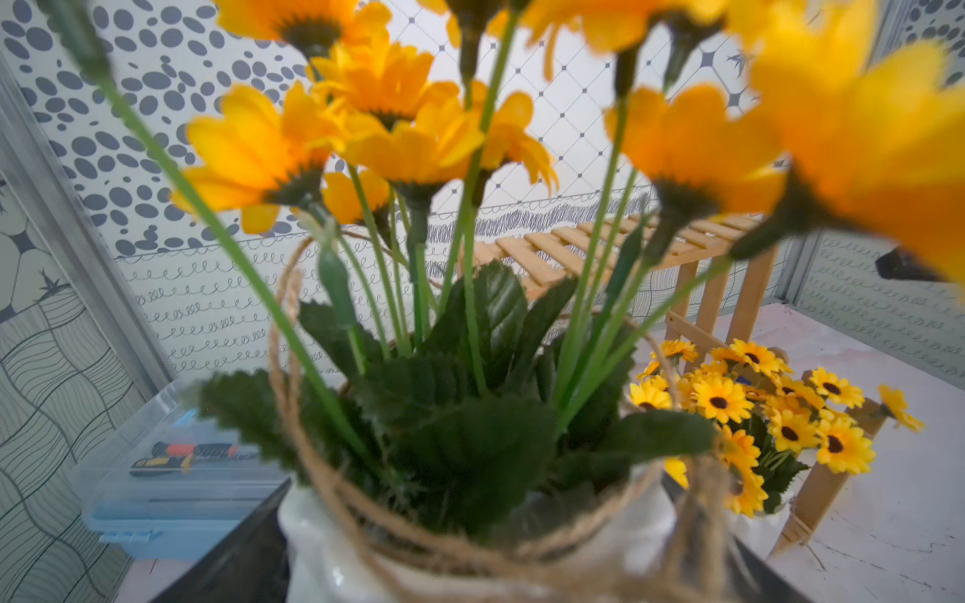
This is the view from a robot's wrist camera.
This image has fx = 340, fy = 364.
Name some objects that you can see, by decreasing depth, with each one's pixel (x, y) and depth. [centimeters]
1. clear blue plastic box: [169, 483], 34.5 cm
2. potted yellow sunflower: [770, 422], 26.5 cm

